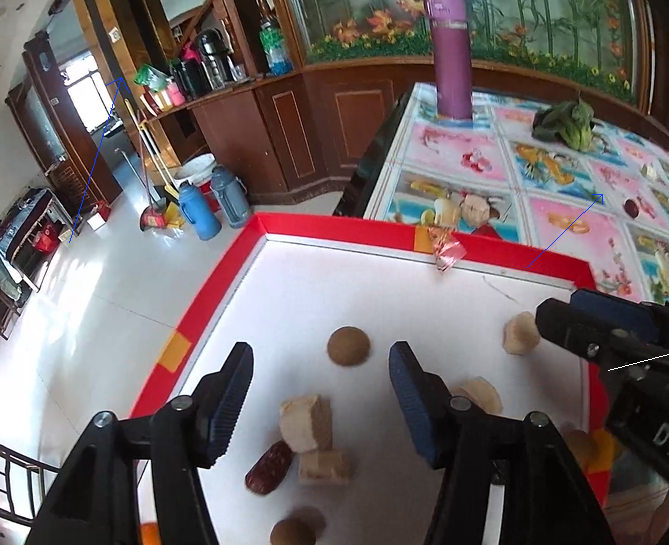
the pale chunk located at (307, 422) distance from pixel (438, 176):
26 cm
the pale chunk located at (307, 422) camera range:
11 cm
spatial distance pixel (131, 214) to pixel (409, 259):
275 cm
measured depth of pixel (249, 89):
105 cm
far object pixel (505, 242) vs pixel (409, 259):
pixel (409, 259)
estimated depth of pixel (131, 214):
210 cm
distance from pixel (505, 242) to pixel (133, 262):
205 cm
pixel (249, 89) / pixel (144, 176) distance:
118 cm
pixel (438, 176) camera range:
28 cm
